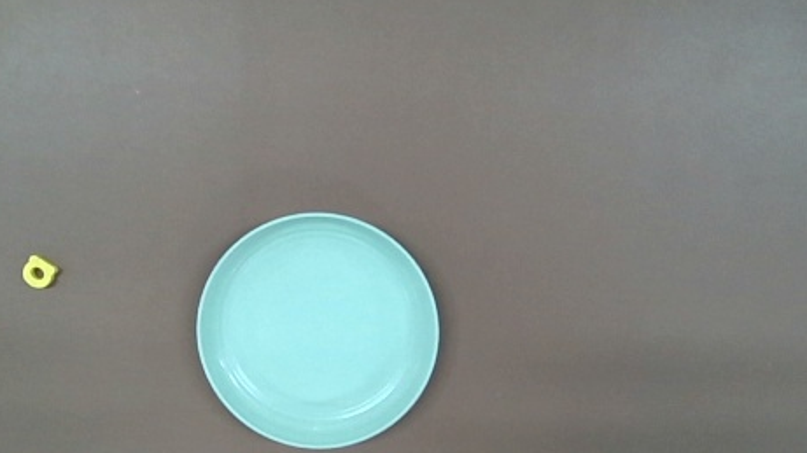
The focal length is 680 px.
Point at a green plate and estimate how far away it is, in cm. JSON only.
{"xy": [315, 327], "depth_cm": 57.3}
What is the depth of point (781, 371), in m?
0.573
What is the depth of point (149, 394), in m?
0.594
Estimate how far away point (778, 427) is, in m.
0.581
